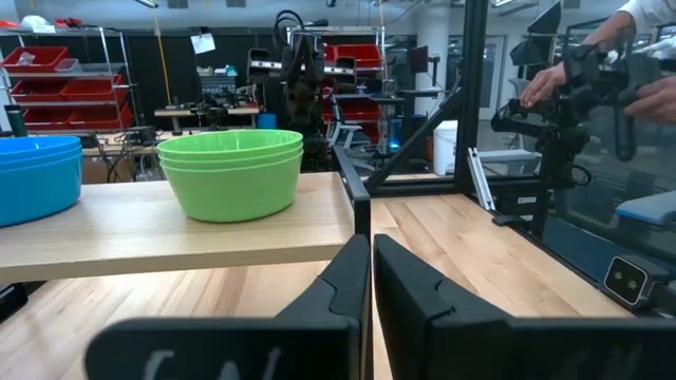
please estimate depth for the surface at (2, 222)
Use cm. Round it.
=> 27 centimetres
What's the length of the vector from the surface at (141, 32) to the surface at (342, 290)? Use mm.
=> 5204 millimetres
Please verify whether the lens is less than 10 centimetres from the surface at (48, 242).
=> no
